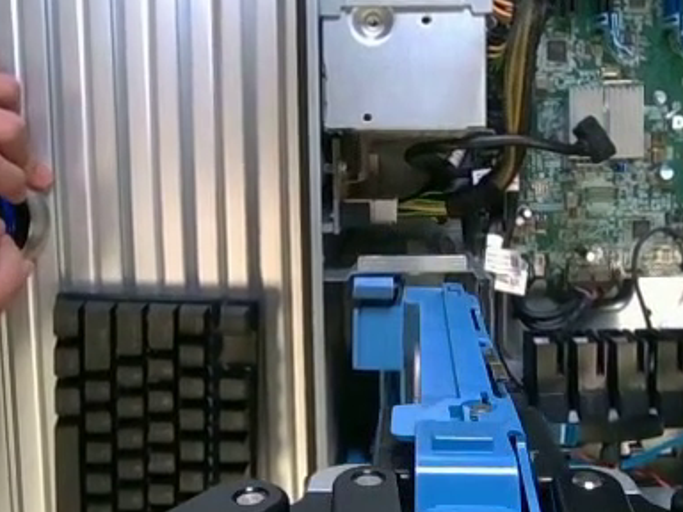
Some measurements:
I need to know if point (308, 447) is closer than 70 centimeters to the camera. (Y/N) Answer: Y.
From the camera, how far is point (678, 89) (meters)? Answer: 0.395 meters.
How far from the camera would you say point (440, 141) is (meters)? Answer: 0.342 meters.
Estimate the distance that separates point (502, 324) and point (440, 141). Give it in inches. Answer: 5.6 inches.
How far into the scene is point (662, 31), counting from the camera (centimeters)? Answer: 39.2 centimeters.
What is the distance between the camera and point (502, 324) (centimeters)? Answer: 43.0 centimeters.
